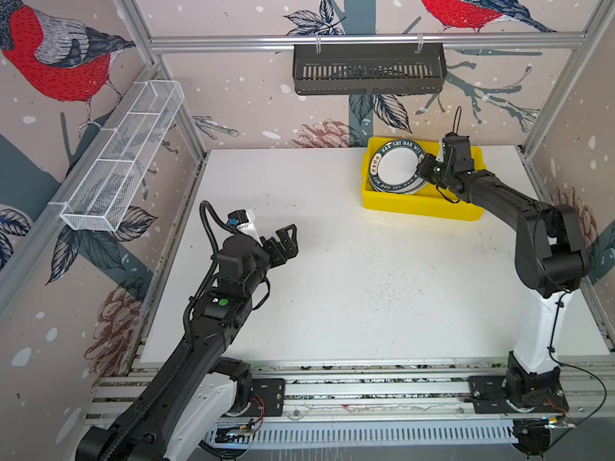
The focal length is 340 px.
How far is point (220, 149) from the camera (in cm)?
127.3
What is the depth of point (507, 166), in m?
1.211
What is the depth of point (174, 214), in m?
1.129
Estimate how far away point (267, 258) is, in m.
0.719
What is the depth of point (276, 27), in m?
0.965
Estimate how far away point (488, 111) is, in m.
1.182
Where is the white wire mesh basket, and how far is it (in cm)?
(106, 191), 73.3 cm
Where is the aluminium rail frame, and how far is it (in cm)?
(396, 391), 76.1 cm
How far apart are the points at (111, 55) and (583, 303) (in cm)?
135.1
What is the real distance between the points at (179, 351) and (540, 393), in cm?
67.6
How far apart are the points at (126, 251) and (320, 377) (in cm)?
58.1
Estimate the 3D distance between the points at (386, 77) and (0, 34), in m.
0.879
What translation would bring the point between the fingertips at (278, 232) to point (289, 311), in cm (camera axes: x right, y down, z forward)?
1.7, 21.1, 5.0
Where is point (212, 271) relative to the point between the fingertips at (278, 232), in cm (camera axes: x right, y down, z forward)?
-7.8, 3.9, -21.2
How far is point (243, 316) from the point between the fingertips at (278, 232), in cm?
25.2
